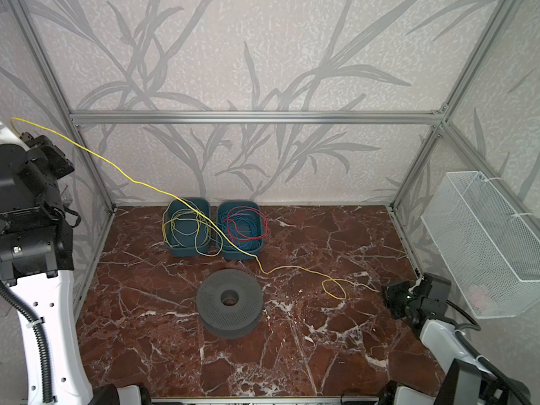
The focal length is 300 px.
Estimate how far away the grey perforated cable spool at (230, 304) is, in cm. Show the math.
Opposite edges: (197, 304), (262, 304)
True size ~ 19.1 cm
Size in the image = 262 - 197 = 65 px
Depth = focal length * true size / size in the image = 300 * 19.1 / 65 = 88.2 cm
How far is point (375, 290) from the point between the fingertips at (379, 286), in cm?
2.2
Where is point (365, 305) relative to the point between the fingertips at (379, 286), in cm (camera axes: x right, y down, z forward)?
-1.9, 6.9, 5.7
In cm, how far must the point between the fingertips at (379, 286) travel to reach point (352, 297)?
10.2
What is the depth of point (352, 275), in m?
1.030
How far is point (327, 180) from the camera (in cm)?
120.5
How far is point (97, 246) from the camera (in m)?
1.171
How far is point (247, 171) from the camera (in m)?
1.166
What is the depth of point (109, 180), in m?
1.188
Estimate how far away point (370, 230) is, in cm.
115.6
